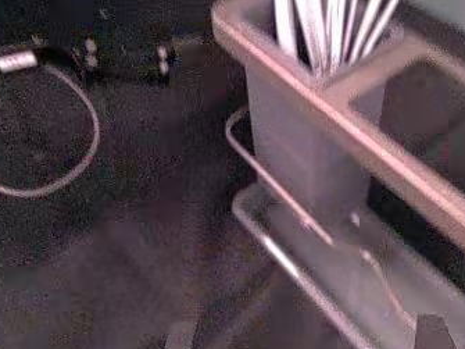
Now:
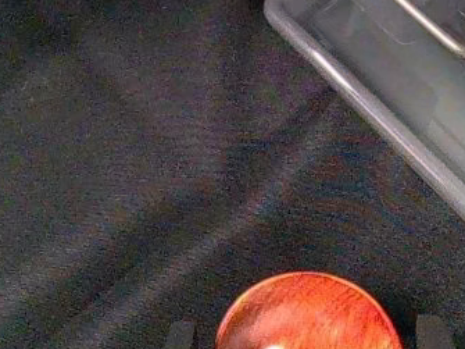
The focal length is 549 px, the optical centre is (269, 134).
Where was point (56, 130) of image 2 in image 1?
[87, 285]
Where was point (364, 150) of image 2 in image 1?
[293, 302]
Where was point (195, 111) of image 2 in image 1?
[183, 274]
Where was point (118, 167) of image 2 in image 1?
[129, 312]
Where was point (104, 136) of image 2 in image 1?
[121, 290]
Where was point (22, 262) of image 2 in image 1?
out of view
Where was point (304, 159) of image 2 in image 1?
[254, 307]
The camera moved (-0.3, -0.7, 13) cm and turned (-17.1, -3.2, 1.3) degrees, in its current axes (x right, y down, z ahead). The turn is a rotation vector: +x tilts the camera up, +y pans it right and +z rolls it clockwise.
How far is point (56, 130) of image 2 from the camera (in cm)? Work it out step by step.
Match in image 1: (87, 285)
Lens distortion: small
Corrected for the turn = (87, 285) rotated by (17.1, 3.2, -1.3) degrees = (128, 120)
Shift in x = 128 − 56 = 72 px
Pixels from centre = 128 − 269 = -141 px
Depth = (focal length × move right − pixels from centre × move ahead) / shift = (549 × (-0.3) − (-141) × 13) / 72 = (-164.7 − (-1833)) / 72 = 1668.3 / 72 = 23.2 cm
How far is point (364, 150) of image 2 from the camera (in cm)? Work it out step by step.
Match in image 1: (293, 302)
Lens distortion: small
Corrected for the turn = (293, 302) rotated by (17.1, 3.2, -1.3) degrees = (324, 133)
Shift in x = 324 − 364 = -40 px
Pixels from centre = 324 − 269 = 55 px
Depth = (focal length × move right − pixels from centre × move ahead) / shift = (549 × (-0.3) − 55 × 13) / (-40) = (-164.7 − 715) / (-40) = -879.7 / (-40) = 22.0 cm
